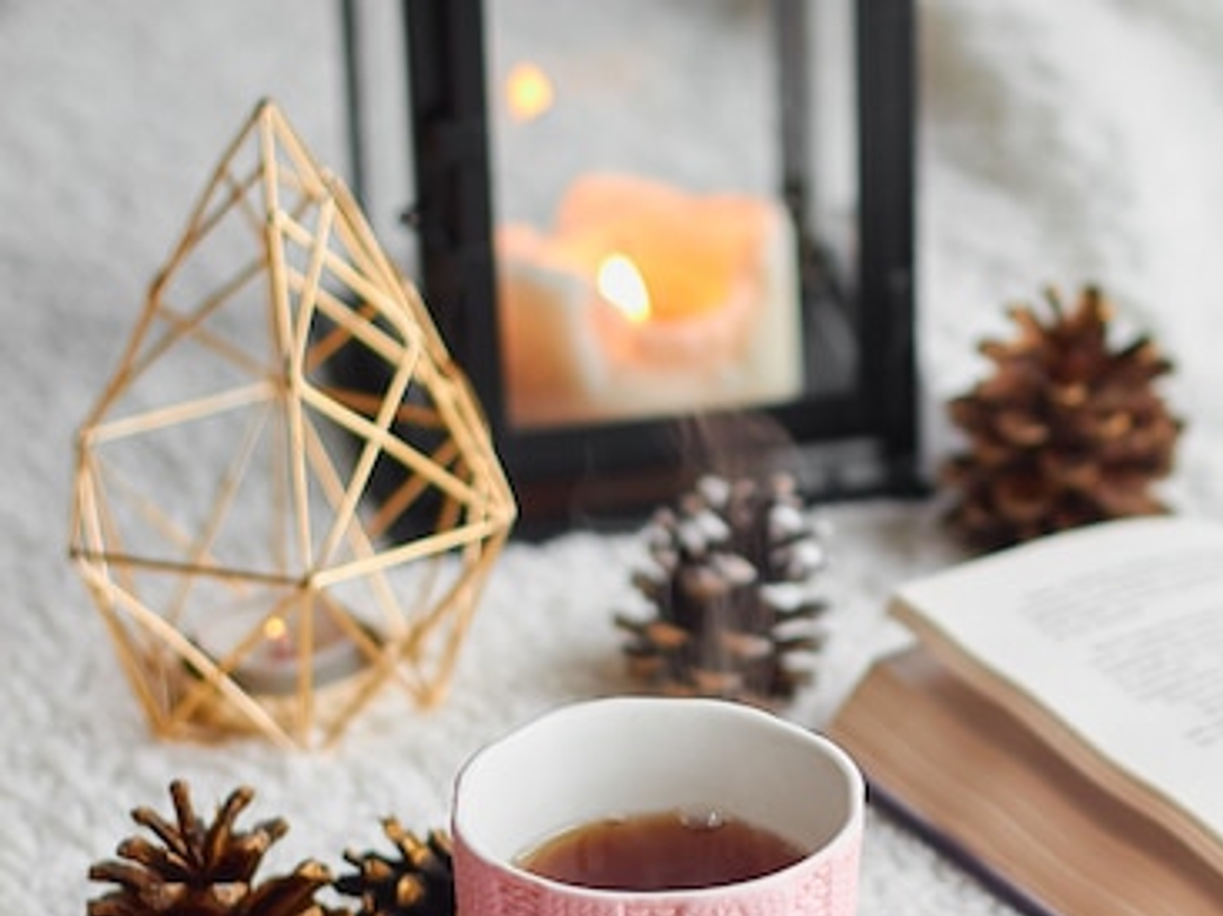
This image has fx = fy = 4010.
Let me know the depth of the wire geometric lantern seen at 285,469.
About 41.2 inches.
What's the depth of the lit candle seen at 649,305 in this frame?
About 40.1 inches.
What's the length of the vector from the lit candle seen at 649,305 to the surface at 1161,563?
About 6.2 inches.
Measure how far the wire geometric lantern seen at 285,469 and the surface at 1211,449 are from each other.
About 9.8 inches.
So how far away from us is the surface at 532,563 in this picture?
About 40.0 inches.
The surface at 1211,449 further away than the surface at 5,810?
Yes.
